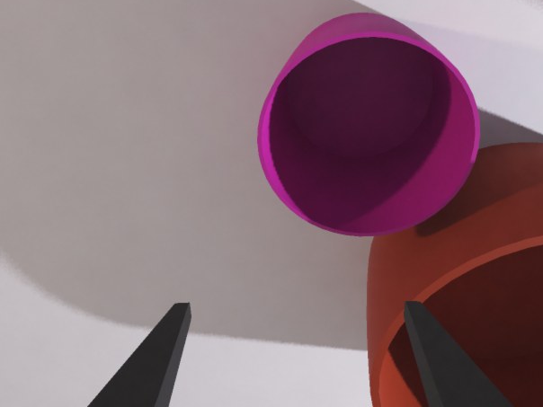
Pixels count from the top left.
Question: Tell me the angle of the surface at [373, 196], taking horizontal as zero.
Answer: approximately 87 degrees

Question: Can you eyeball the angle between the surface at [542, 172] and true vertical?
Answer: approximately 3 degrees

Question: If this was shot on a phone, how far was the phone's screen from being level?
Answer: approximately 30 degrees

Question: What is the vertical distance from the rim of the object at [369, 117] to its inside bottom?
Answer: approximately 8.4 centimetres

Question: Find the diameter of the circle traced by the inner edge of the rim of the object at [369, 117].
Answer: approximately 10.0 centimetres

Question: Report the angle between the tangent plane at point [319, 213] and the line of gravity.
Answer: approximately 2 degrees

